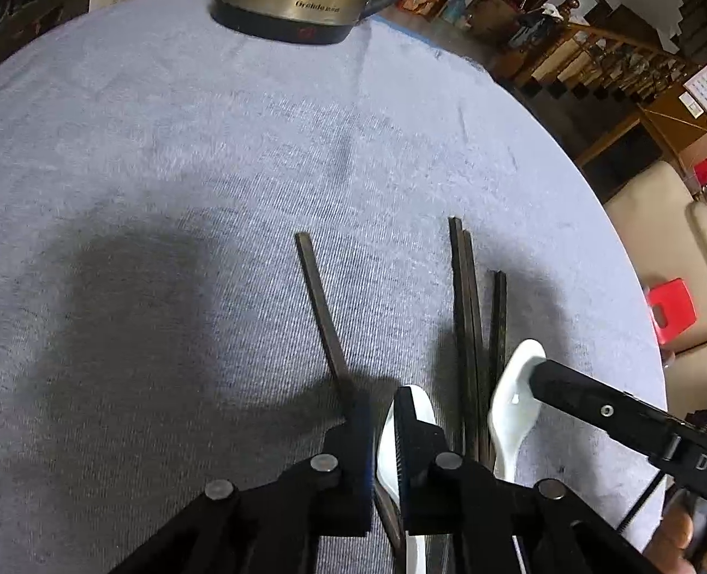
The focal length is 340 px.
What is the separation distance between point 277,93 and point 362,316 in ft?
0.490

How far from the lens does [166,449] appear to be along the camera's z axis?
0.085m

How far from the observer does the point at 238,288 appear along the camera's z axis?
0.120m

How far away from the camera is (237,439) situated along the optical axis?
97 millimetres

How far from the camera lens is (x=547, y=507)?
5.2cm

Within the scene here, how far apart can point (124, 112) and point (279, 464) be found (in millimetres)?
186

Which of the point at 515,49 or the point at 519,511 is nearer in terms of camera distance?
the point at 519,511

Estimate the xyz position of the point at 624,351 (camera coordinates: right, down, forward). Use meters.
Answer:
(0.251, 0.056, 0.233)

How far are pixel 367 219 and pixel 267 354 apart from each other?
0.082 metres

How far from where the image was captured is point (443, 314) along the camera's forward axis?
154 mm

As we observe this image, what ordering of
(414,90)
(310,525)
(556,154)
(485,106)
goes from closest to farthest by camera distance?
(310,525)
(414,90)
(485,106)
(556,154)

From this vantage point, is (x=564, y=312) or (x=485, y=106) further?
(x=485, y=106)

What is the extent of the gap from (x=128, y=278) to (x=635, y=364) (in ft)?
1.296

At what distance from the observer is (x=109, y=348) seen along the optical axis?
91 millimetres

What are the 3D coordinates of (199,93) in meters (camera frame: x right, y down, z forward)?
(-0.090, -0.113, 0.156)

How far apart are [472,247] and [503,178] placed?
0.104 m

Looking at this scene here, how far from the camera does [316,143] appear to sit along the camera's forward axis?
172 millimetres

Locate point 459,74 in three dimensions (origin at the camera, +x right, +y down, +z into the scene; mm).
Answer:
(124, -265, 337)

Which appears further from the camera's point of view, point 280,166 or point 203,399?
point 280,166

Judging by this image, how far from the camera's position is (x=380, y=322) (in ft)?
0.454

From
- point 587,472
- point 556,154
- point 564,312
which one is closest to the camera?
point 587,472

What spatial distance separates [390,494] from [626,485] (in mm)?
220

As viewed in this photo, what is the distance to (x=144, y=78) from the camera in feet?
0.479
